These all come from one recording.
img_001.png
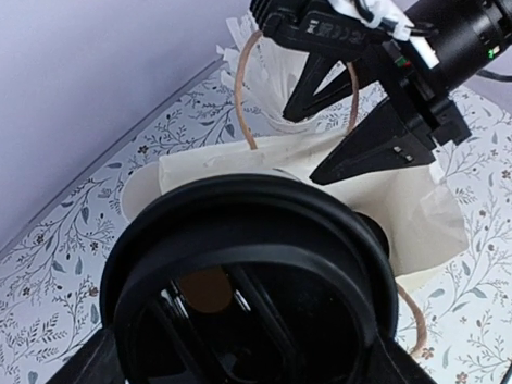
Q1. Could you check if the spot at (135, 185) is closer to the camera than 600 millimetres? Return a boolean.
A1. True

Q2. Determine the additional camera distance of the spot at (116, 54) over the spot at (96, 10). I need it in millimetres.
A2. About 80 millimetres.

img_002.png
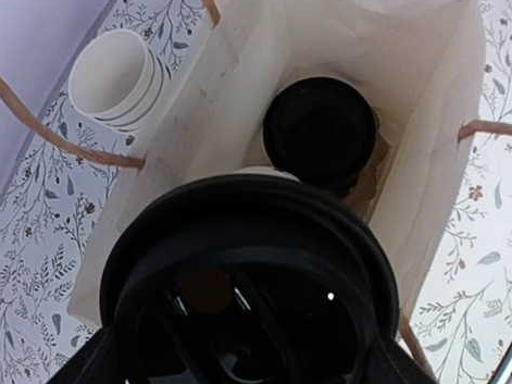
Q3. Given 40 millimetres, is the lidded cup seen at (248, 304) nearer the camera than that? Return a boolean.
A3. False

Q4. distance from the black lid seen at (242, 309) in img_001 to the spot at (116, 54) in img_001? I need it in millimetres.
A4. About 551 millimetres.

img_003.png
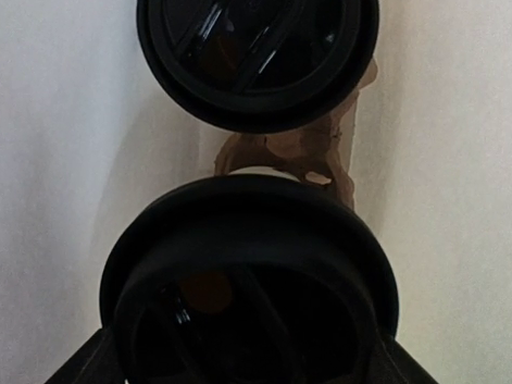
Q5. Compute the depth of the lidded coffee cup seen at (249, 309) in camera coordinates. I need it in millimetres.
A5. About 90 millimetres.

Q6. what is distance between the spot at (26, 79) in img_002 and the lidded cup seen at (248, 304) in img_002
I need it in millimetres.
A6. About 561 millimetres.

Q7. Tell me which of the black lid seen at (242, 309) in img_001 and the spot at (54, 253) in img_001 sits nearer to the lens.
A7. The black lid seen at (242, 309) in img_001.

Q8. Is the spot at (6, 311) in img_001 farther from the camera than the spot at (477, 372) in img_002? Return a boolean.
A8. True

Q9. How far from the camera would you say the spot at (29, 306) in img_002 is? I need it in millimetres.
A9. About 464 millimetres.

